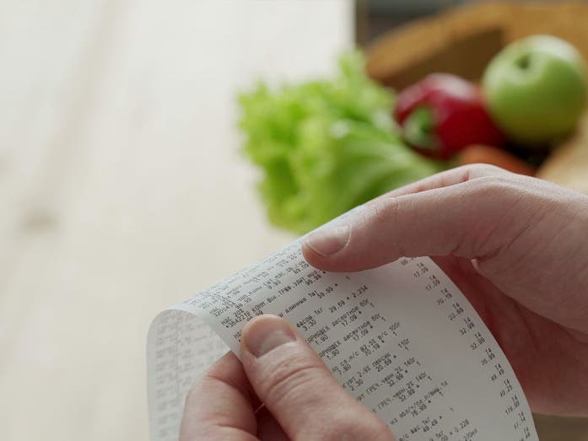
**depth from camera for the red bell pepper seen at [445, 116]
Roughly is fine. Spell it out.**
One hundred sixteen centimetres

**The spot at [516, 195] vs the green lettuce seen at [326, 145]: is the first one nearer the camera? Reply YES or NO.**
YES

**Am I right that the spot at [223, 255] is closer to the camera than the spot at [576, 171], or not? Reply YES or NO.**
YES

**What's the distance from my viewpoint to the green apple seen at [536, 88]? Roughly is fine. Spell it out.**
One hundred sixteen centimetres

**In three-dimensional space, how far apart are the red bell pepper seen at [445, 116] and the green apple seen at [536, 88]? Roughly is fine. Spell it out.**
Seven centimetres

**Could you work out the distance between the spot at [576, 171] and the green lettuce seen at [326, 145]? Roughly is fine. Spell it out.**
Nineteen centimetres

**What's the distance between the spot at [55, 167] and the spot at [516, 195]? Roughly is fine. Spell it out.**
Thirty-nine centimetres

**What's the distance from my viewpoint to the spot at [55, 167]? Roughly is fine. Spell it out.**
One hundred three centimetres

